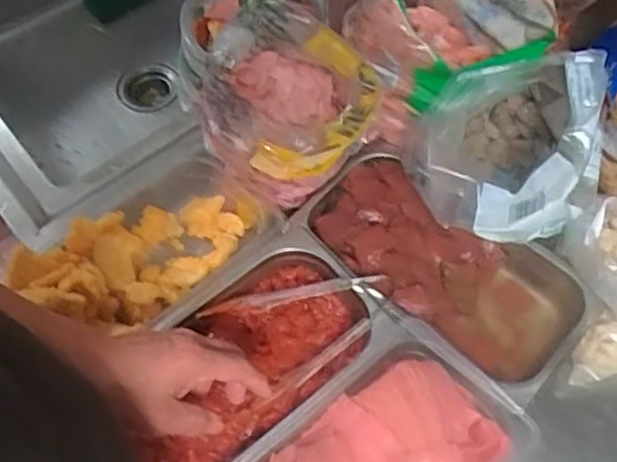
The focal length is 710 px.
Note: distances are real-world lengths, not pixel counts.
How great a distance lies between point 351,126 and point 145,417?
0.352m

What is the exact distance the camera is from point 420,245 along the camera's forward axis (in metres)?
0.790

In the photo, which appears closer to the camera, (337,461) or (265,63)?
(337,461)

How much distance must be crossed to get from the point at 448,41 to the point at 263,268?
0.351m

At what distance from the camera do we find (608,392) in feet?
2.547

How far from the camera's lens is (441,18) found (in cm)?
86.4

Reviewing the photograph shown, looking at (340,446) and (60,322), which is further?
(340,446)

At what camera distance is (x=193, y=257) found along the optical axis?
0.816 m

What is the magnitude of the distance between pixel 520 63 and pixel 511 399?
0.330 metres

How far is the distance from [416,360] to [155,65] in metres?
0.811

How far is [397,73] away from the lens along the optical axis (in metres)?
0.736

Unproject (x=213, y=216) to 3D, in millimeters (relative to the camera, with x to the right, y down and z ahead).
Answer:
(-114, -18, 845)

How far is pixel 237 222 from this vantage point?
0.839 metres

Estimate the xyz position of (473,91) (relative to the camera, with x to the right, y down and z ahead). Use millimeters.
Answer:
(170, -144, 734)

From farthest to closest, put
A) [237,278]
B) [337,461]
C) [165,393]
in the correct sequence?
[237,278] > [337,461] > [165,393]

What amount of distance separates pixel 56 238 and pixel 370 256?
34.9 cm

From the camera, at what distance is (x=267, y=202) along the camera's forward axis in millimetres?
805

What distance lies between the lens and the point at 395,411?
2.219ft

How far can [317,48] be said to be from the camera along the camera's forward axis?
75.0 cm

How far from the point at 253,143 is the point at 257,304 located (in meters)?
0.172

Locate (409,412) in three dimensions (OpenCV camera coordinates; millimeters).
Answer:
(97, 173, 679)

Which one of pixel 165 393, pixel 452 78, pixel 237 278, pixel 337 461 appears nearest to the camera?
pixel 165 393
